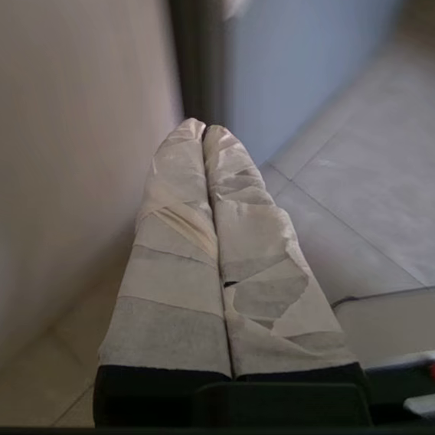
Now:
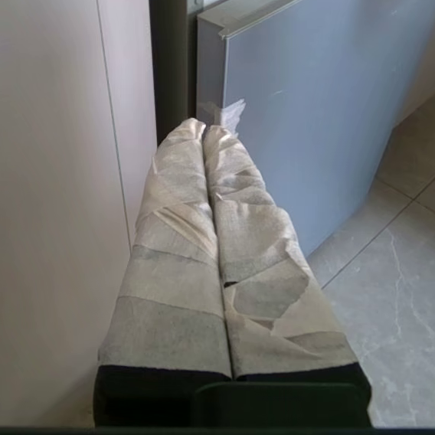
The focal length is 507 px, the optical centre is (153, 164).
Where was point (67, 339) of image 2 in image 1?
[91, 205]
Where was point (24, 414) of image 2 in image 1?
[61, 272]
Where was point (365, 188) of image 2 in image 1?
[388, 23]
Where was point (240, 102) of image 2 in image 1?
out of view
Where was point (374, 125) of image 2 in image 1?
out of view
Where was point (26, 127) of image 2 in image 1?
[15, 1]
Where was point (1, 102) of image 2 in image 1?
out of view
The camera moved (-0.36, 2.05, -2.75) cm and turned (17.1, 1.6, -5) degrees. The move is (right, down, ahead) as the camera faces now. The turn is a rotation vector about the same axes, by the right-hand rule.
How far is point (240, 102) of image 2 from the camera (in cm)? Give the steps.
Match in image 1: out of view, so can't triangulate
Depth ≈ 62.5 cm
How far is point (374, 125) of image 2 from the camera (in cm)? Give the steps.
Match in image 1: out of view, so can't triangulate
Depth ≈ 102.0 cm
